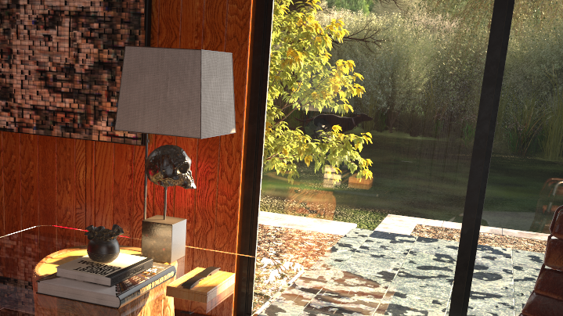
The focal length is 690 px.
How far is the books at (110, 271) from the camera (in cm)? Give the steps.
Endpoints: (56, 274), (152, 264)
Real span ~ 30.2 cm
Span in the image = sqrt((152 - 56)**2 + (274 - 264)**2) = 97 px
Distance from the camera = focal length * real span / span in the image = 690 * 30.2 / 97 = 214.8 cm
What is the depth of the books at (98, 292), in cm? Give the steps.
Endpoints: (37, 291), (176, 270)
Real span ~ 43.9 cm
Span in the image = sqrt((176 - 37)**2 + (291 - 270)**2) = 141 px
Distance from the camera = focal length * real span / span in the image = 690 * 43.9 / 141 = 214.8 cm
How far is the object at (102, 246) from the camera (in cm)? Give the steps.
Endpoints: (102, 226), (102, 263)
Real span ~ 11.5 cm
Span in the image = 263 - 226 = 37 px
Distance from the camera = focal length * real span / span in the image = 690 * 11.5 / 37 = 214.5 cm
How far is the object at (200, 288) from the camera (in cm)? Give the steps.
Endpoints: (173, 280), (230, 288)
Real span ~ 18.1 cm
Span in the image = sqrt((230 - 173)**2 + (288 - 280)**2) = 58 px
Distance from the camera = focal length * real span / span in the image = 690 * 18.1 / 58 = 215.3 cm
